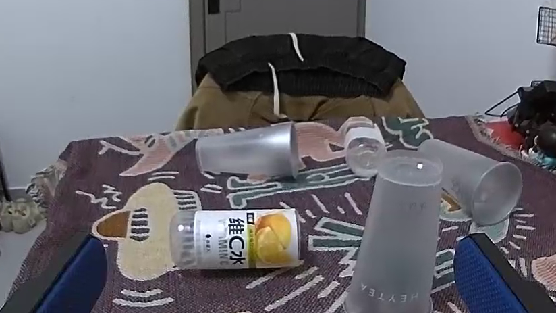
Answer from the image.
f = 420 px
[request] From this camera angle, which side of the frosted plastic cup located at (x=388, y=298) should you search to find the labelled mango drink bottle located at (x=253, y=236): left or right? Format: JSON
[reply] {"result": "left"}
[request] If the frosted plastic cup stays put and the labelled mango drink bottle located at (x=253, y=236) is nudged sideways toward it, is the labelled mango drink bottle located at (x=253, y=236) nudged right or left? Format: JSON
[reply] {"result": "right"}
[request] Pushing a blind up over this picture from the bottom, which disappears first: the frosted plastic cup or the labelled mango drink bottle located at (x=253, y=236)? Format: JSON
[reply] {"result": "the frosted plastic cup"}
